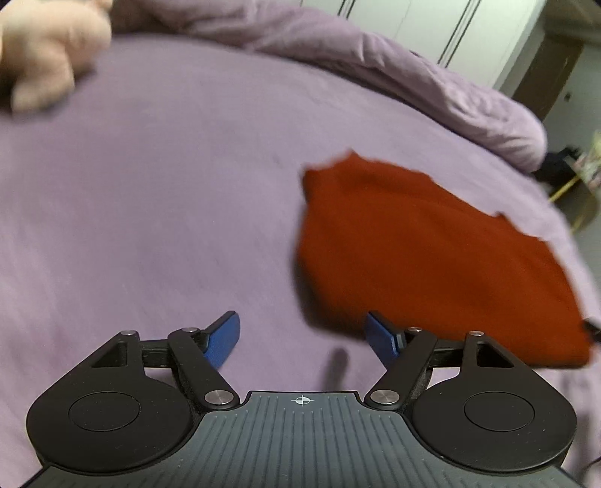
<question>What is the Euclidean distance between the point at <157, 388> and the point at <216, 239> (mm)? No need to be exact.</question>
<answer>154</answer>
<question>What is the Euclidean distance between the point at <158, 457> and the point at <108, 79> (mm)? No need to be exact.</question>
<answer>552</answer>
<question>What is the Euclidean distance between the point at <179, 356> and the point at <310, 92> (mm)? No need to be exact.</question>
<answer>545</answer>
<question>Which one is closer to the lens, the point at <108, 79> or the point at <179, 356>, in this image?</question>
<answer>point at <179, 356></answer>
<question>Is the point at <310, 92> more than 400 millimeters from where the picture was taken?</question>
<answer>yep</answer>
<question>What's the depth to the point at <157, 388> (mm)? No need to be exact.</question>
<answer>59</answer>
